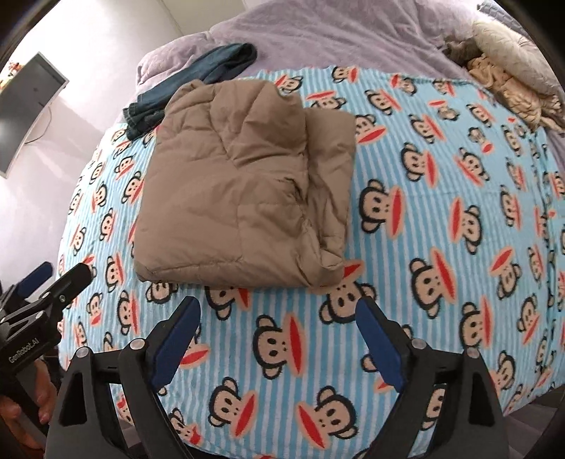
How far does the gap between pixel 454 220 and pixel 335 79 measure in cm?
41.1

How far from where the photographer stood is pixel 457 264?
0.230m

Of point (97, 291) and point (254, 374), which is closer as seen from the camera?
point (254, 374)

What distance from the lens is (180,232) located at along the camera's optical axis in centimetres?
20.9

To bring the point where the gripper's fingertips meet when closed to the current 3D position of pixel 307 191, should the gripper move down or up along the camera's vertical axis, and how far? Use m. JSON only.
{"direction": "up", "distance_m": 0.090}

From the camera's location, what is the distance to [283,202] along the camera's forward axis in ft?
0.692

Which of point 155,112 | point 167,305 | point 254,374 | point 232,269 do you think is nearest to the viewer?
point 232,269

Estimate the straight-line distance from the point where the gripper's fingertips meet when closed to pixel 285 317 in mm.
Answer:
156

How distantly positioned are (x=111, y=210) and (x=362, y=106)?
0.622 meters

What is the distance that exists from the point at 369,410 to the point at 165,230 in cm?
33.2

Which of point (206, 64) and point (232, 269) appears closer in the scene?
point (232, 269)

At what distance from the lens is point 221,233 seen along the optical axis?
202 millimetres

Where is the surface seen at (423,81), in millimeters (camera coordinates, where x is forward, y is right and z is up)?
(358, 392, 420)

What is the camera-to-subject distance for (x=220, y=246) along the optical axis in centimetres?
19.8

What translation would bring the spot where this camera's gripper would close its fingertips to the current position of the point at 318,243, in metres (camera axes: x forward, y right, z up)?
(0.066, 0.037, 0.033)

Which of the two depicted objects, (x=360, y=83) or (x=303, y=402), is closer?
(x=303, y=402)

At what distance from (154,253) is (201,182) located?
3.75 inches

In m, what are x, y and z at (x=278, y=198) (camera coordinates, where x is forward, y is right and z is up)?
(0.211, 0.003, 0.040)

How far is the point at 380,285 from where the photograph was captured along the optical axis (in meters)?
0.259

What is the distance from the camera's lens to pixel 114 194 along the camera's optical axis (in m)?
0.435

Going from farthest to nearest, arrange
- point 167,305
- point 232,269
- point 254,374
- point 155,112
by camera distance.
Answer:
point 155,112 → point 167,305 → point 254,374 → point 232,269

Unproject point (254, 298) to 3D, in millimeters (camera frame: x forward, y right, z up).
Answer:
(289, -29, -79)

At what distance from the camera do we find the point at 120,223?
0.397m

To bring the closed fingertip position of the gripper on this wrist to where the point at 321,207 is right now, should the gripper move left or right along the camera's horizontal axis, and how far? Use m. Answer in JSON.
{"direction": "right", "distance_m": 0.047}

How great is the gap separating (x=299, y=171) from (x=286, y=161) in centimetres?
1.9

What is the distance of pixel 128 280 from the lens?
1.142 ft

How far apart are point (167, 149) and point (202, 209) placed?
0.139 m
